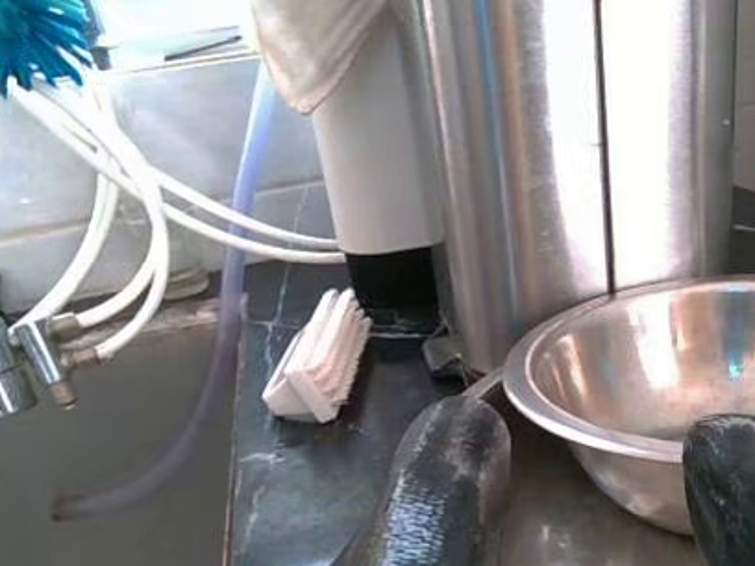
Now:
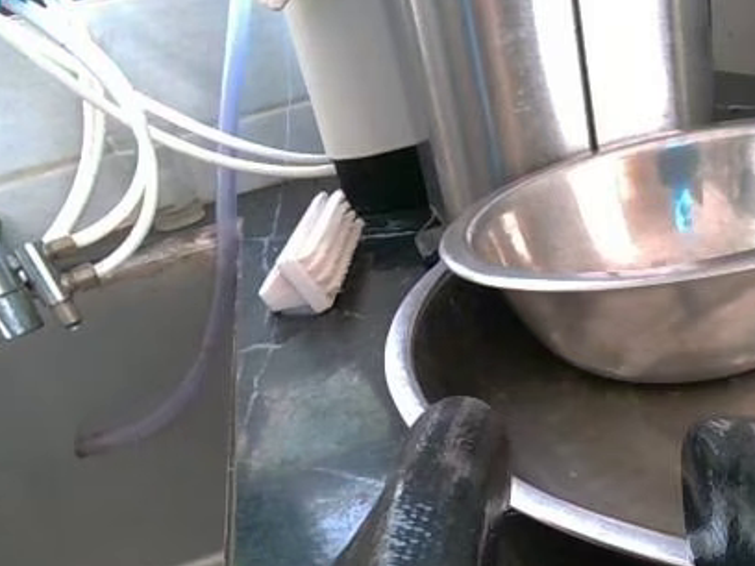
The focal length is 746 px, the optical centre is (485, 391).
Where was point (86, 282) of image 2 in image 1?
[85, 361]
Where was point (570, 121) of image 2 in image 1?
[589, 265]
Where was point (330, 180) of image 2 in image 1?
[339, 269]
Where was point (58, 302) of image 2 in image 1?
[55, 381]
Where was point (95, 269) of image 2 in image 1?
[96, 349]
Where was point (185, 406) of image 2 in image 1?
[169, 475]
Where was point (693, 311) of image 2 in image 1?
hidden
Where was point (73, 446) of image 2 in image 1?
[49, 509]
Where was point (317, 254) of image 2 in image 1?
[325, 364]
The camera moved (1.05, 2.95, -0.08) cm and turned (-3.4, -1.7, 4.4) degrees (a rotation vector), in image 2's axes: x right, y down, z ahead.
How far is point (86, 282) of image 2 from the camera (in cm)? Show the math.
In image 1: (85, 361)
Lens distortion: small
Corrected for the turn = (85, 361) rotated by (3.4, 1.7, -4.4) degrees = (109, 347)
Parallax in y = 347 - 282 = 65 px
Pixels from centre = 347 - 391 = -44 px
Depth = (focal length * move down - pixels from centre * move ahead) / parallax = (746 * 2.95 - (-44) * (-0.08)) / 65 = (2200.7 - 3.52) / 65 = 2197.18 / 65 = 33.8 cm
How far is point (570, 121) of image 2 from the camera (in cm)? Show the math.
In image 1: (589, 265)
Lens distortion: small
Corrected for the turn = (589, 265) rotated by (3.4, 1.7, -4.4) degrees = (601, 210)
Parallax in y = 210 - 121 = 89 px
Pixels from centre = 210 - 391 = -181 px
Depth = (focal length * move down - pixels from centre * move ahead) / parallax = (746 * 2.95 - (-181) * (-0.08)) / 89 = (2200.7 - 14.48) / 89 = 2186.22 / 89 = 24.6 cm
